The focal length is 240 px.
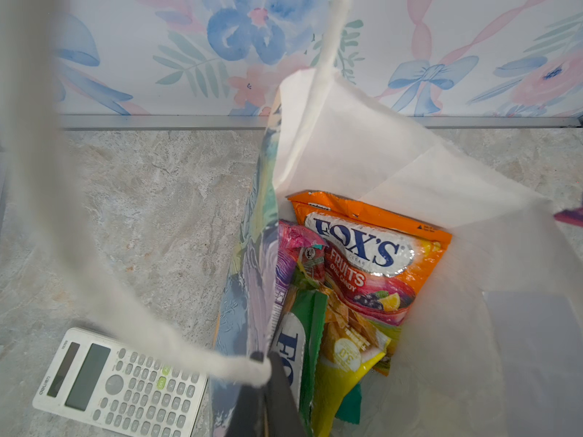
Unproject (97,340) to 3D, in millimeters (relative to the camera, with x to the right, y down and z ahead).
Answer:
(-221, 130, 257)

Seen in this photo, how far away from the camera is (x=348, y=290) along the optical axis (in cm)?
22.2

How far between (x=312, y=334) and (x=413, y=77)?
1.450 ft

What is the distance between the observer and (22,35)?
0.252 m

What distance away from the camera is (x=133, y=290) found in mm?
293

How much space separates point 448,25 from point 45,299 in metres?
0.621

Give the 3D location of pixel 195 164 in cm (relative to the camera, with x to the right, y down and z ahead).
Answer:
(-14.7, -7.6, 36.3)

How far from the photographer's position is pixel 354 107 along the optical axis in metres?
0.124

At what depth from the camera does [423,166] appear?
0.454ft

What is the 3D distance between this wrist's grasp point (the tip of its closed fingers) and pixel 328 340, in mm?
95

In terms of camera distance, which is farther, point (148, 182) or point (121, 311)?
point (148, 182)

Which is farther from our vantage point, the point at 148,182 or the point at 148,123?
the point at 148,123

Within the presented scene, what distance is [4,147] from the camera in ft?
1.023

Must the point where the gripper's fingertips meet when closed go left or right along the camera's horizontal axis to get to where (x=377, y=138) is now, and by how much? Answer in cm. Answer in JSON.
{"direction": "right", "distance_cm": 5.5}

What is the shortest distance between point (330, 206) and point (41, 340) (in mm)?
353

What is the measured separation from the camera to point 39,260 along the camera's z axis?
27.6 centimetres

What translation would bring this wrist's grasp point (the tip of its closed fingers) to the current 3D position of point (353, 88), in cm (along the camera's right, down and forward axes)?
(3.8, -11.0, 2.8)

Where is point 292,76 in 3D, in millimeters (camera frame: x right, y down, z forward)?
(0, -58, 109)

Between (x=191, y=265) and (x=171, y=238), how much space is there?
0.148 ft

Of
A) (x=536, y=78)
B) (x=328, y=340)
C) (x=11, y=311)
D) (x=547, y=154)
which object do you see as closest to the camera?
(x=328, y=340)

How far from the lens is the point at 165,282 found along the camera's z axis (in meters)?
0.305

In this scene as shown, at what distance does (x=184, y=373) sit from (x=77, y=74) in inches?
15.16

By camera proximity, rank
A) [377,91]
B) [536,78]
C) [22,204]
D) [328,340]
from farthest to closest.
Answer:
[536,78], [377,91], [22,204], [328,340]

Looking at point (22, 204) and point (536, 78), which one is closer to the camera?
point (22, 204)

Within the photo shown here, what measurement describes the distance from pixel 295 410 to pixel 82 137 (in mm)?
436

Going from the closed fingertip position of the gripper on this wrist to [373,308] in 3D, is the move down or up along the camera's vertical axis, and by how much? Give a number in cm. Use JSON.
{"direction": "down", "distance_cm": 2.0}

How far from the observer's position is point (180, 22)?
28.0cm
